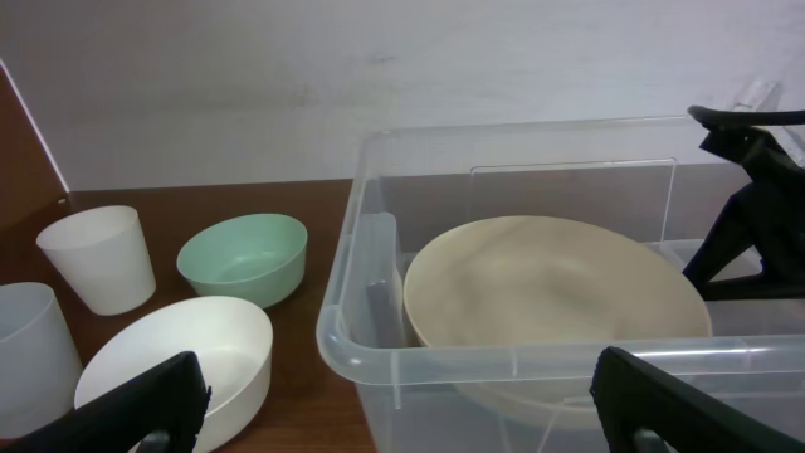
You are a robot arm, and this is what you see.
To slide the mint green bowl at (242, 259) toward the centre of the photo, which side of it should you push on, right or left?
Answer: left
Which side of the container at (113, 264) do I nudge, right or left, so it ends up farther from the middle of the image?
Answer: right
